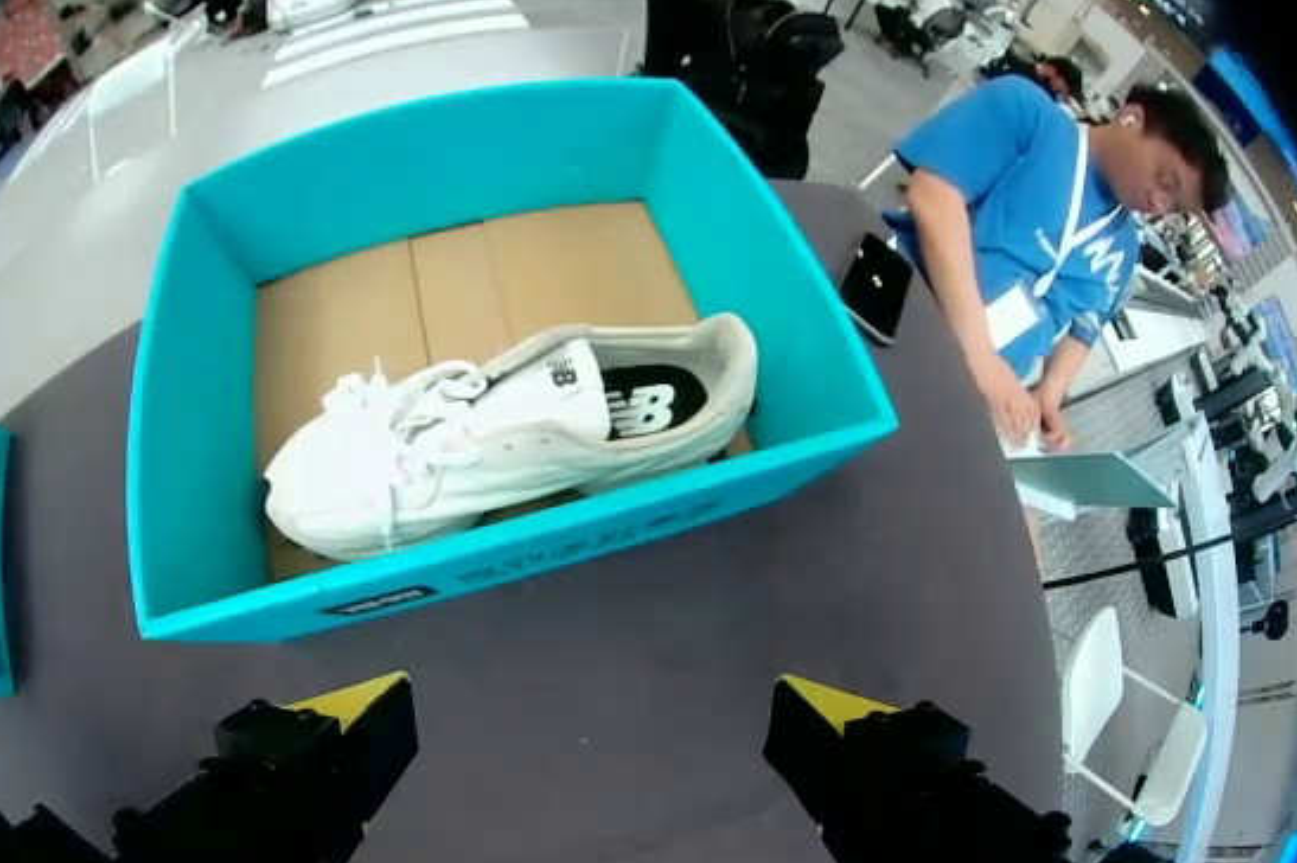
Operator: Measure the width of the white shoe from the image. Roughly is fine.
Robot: about 3 inches
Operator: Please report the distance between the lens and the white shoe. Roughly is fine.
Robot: about 9 inches
